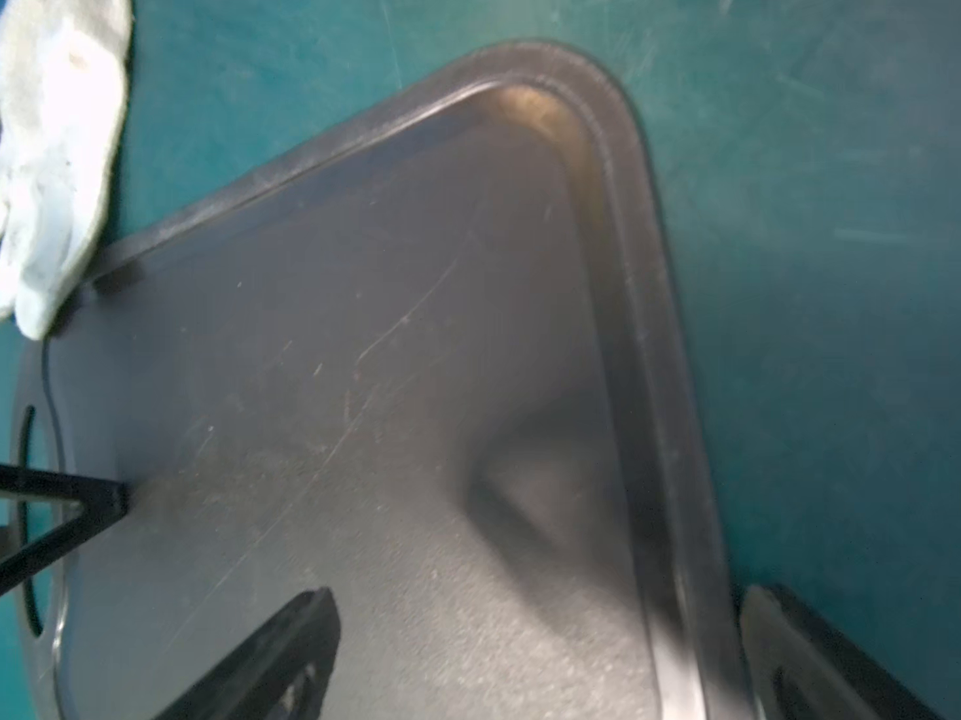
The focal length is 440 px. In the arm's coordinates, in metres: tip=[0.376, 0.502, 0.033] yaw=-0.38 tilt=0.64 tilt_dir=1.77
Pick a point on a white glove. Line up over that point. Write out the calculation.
White glove: at (55, 93)
Spot straight below the gripper: (567, 613)
Offset right in the image ~ -0.220 m
Offset up in the image ~ 0.170 m
Image right, in the arm's axes = (cos(yaw), sin(yaw)) = (cos(-0.38), sin(-0.38)) = (0.929, -0.371)
Image up, in the arm's axes = (-sin(yaw), cos(yaw)) = (0.371, 0.929)
Move = offset right * image right + offset up * image up = -0.220 * (0.929, -0.371) + 0.170 * (0.371, 0.929) = (-0.141, 0.240) m
Target = tip + move = (0.376, 0.502) + (-0.141, 0.240) = (0.235, 0.742) m
Length of the move = sqrt((-0.141)**2 + 0.240**2) = 0.278 m
Lined up before moving (within 0.02 m)? 0.278 >= 0.02, so no
